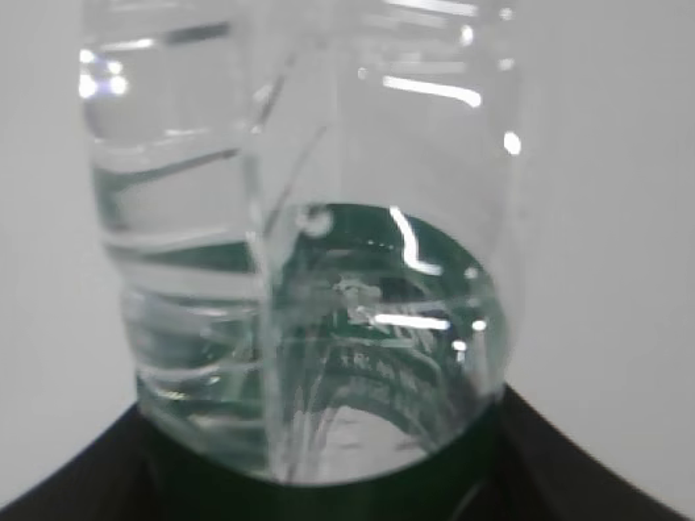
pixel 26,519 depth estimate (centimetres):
7.1
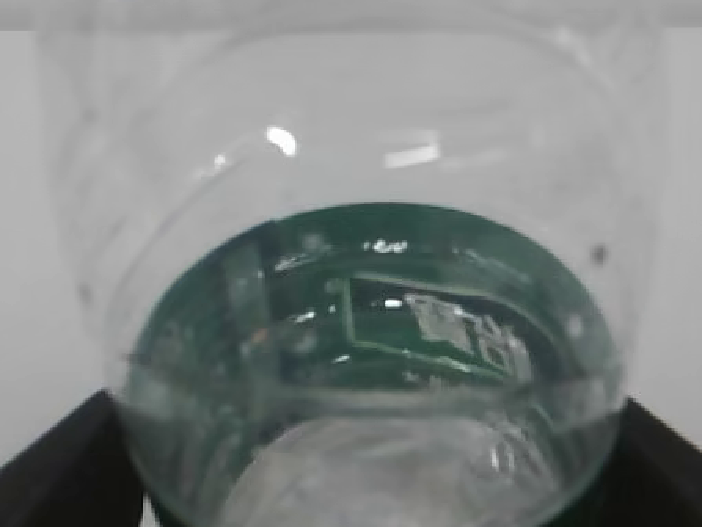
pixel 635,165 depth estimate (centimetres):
25.9
